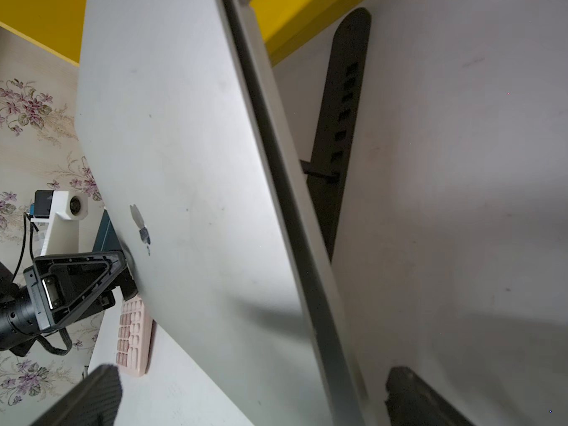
Could you work out how far sideways the hand needs to shift to line up with the black slotted stand at (342, 101)?
A. left 6.2 centimeters
B. right 6.2 centimeters
Answer:
B. right 6.2 centimeters
Determine the axial distance between the fingertips and the black slotted stand at (342, 101).
A. 7.1 centimeters
B. 13.7 centimeters
C. 3.6 centimeters
Answer:
B. 13.7 centimeters
What is the up/down distance the TCP must travel in the tool frame to align with the black slotted stand at (342, 101)?
A. up 7.0 centimeters
B. down 7.0 centimeters
Answer:
A. up 7.0 centimeters
